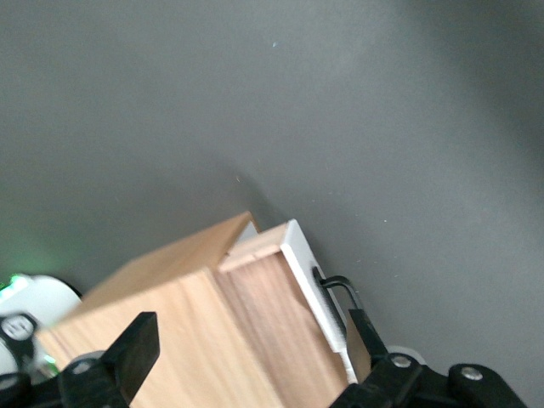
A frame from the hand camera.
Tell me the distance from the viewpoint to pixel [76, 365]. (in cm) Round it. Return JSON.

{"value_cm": 11}

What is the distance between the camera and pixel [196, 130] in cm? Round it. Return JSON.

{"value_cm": 52}

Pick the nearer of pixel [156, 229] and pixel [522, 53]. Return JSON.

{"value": "pixel [522, 53]"}

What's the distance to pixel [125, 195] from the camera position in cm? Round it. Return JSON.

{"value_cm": 57}

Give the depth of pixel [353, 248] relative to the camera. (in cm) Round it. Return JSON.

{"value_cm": 53}

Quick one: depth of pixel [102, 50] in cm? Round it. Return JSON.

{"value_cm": 51}

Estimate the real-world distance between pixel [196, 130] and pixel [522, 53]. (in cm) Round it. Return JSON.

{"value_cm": 46}

